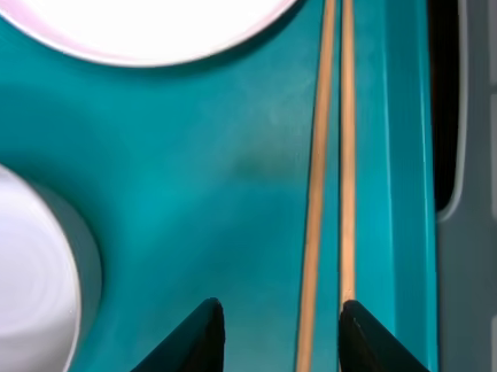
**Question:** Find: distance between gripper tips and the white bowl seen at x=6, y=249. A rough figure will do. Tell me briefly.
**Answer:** Around 16 centimetres to the white bowl seen at x=6, y=249.

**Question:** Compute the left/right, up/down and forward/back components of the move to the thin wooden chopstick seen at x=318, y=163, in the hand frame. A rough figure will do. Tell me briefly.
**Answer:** 2 centimetres to the right, 0 centimetres up and 10 centimetres forward, gripper frame.

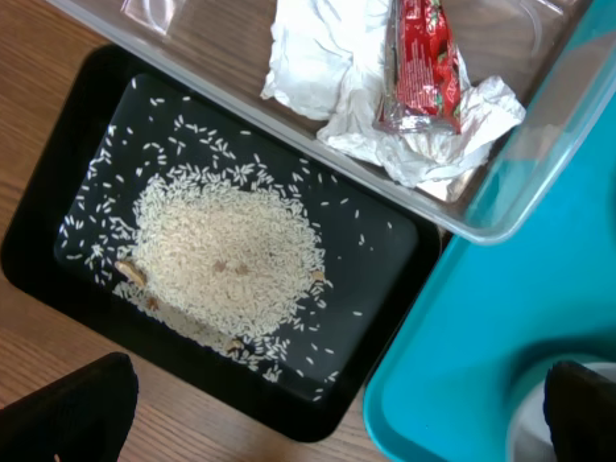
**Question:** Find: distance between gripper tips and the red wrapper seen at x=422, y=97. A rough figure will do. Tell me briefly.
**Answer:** Around 20 centimetres to the red wrapper seen at x=422, y=97.

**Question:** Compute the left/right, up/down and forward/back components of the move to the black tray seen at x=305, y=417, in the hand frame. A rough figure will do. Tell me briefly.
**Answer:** 3 centimetres to the left, 21 centimetres down and 16 centimetres forward, gripper frame.

